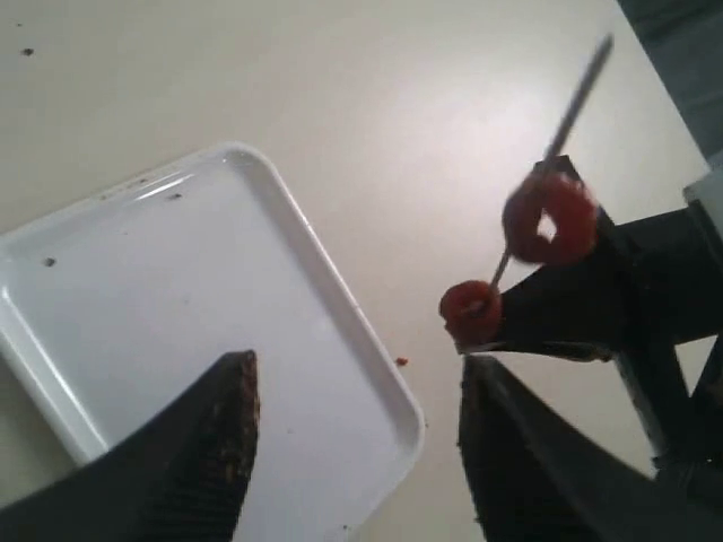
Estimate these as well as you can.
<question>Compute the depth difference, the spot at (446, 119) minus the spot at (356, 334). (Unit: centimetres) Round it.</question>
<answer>11 cm</answer>
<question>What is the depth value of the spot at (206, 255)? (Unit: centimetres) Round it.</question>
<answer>36 cm</answer>
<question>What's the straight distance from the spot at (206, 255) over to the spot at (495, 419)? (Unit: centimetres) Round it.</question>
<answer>29 cm</answer>
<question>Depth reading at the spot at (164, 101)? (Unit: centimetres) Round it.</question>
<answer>37 cm</answer>
